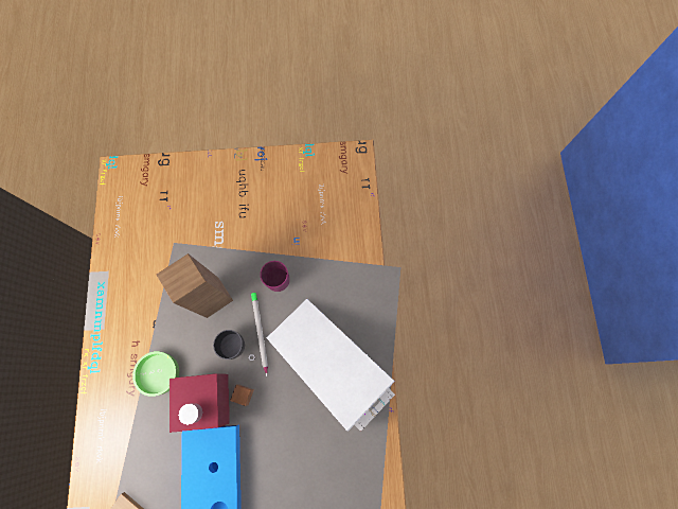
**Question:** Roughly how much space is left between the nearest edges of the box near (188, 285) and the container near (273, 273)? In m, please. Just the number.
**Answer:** 0.061

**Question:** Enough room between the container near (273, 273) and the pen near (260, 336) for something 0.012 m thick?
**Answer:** Yes

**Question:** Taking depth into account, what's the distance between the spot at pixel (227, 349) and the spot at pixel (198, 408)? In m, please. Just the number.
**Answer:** 0.118

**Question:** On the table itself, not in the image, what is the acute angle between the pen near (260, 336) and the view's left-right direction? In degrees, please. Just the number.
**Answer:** 78

